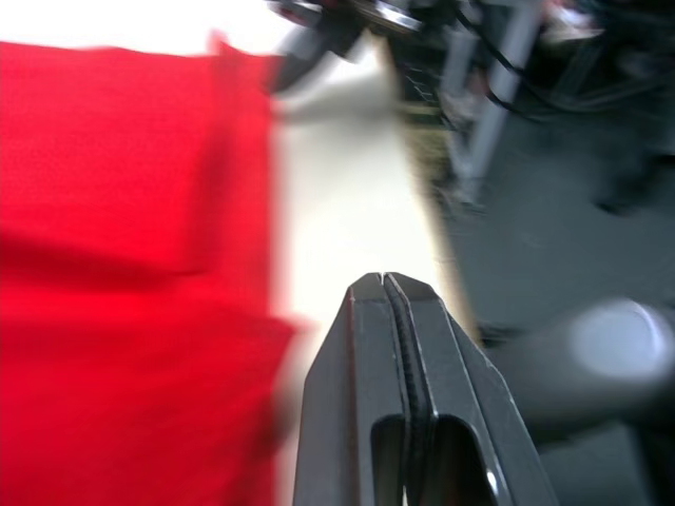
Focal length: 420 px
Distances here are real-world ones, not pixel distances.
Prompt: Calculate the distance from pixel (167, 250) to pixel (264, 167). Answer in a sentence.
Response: The vector from pixel (167, 250) to pixel (264, 167) has a length of 75 mm.

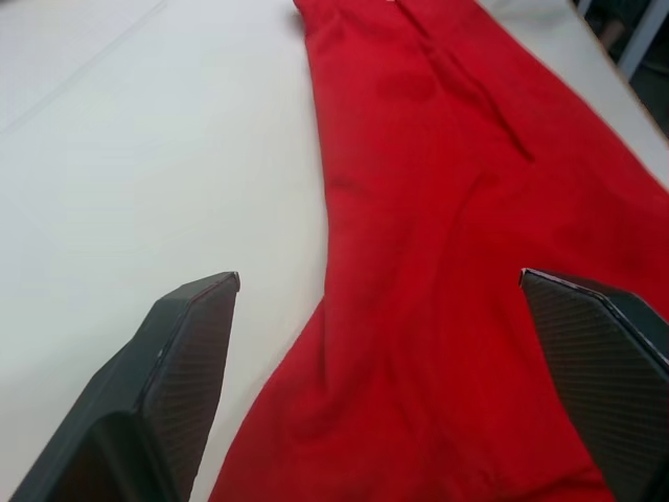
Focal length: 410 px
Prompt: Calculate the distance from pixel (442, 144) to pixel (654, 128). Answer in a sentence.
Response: The vector from pixel (442, 144) to pixel (654, 128) has a length of 147 mm.

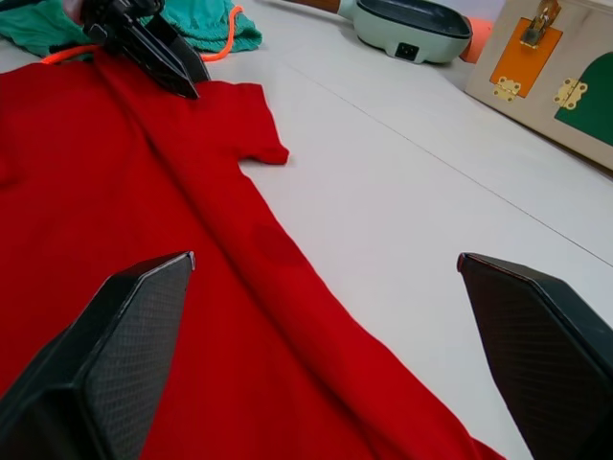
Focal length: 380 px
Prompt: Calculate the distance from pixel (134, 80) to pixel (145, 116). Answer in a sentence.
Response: The vector from pixel (134, 80) to pixel (145, 116) has a length of 56 mm.

